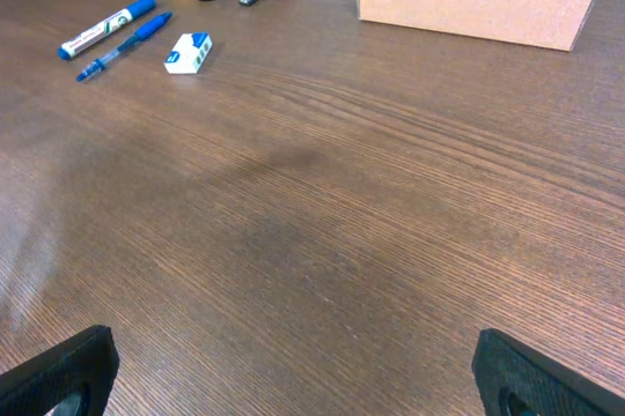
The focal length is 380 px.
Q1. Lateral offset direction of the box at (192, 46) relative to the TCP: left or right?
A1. left

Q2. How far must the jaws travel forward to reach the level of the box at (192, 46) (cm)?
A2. 34.7cm

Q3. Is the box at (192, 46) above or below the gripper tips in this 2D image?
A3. above

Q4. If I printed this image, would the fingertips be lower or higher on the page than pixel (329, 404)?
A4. higher

